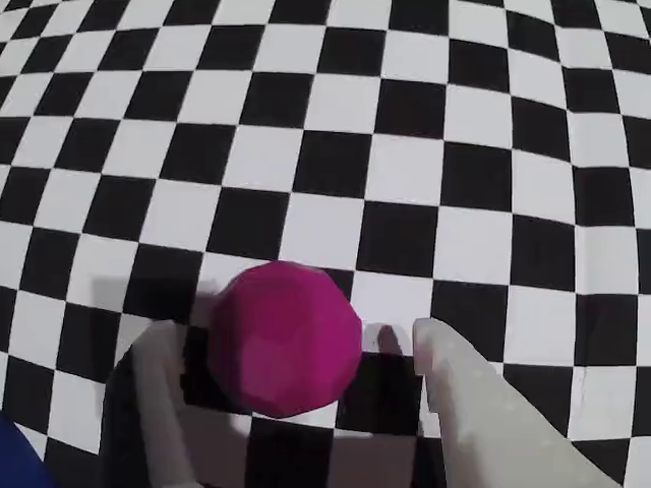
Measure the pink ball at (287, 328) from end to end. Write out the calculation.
Actual size: about 3.2 cm
Edge pixels: (275, 416), (296, 265)
Apparent size = sqrt((296 - 275)^2 + (416 - 265)^2) = 152 px
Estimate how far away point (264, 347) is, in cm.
10.3
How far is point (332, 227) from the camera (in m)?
0.147
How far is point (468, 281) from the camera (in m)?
0.142
